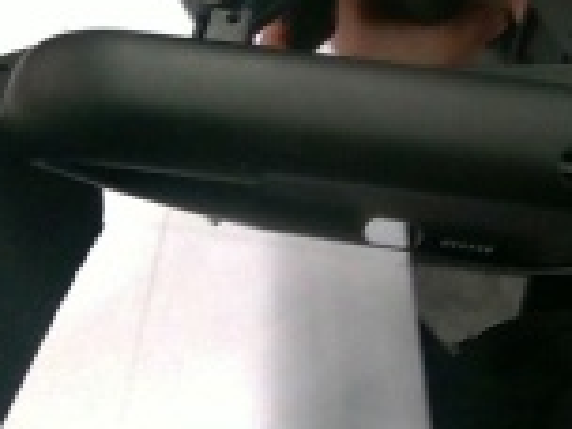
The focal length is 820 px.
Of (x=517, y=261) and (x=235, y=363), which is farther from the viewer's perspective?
(x=235, y=363)

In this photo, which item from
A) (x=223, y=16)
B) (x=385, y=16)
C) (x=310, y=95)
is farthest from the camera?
(x=385, y=16)

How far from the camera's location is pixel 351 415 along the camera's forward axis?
305 mm

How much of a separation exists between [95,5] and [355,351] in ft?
0.873

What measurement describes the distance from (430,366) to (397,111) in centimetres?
28.7

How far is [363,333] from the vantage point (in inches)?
13.18

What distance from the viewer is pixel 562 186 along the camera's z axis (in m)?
0.072

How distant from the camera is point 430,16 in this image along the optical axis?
23.3cm

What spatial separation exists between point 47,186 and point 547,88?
0.055m

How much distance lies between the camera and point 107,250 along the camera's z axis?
342 millimetres

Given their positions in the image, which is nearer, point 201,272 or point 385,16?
point 385,16

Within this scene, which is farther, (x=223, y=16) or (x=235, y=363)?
(x=235, y=363)

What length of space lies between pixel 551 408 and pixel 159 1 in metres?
0.320

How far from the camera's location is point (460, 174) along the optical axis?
73 millimetres

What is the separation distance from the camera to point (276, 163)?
7.6cm

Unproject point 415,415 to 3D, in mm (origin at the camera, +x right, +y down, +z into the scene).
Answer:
(49, 75, 308)

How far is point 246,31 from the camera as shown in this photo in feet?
0.599

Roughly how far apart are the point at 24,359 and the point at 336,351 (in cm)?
23.9

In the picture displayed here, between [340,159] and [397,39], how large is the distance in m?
0.170

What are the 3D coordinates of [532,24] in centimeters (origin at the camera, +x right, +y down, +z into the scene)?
(6.5, -5.0, 20.6)

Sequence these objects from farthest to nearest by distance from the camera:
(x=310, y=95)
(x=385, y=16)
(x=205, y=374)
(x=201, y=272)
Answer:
1. (x=201, y=272)
2. (x=205, y=374)
3. (x=385, y=16)
4. (x=310, y=95)

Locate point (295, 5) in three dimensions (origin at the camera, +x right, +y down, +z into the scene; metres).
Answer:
(0.003, -0.051, 0.196)

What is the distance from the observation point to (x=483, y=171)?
73 millimetres
